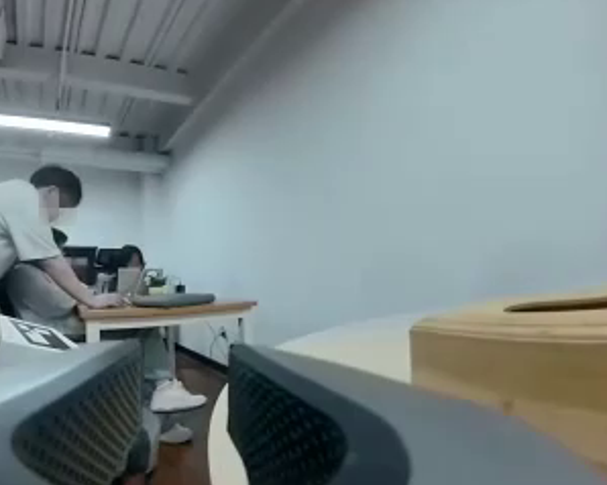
Which is more close to camera, the spot at x=412, y=304 or the spot at x=96, y=51? The spot at x=412, y=304.
Which is more close to camera, the spot at x=306, y=227 or the spot at x=147, y=174? The spot at x=306, y=227.
Which is more close to camera, the spot at x=239, y=9 or the spot at x=96, y=231? The spot at x=239, y=9.
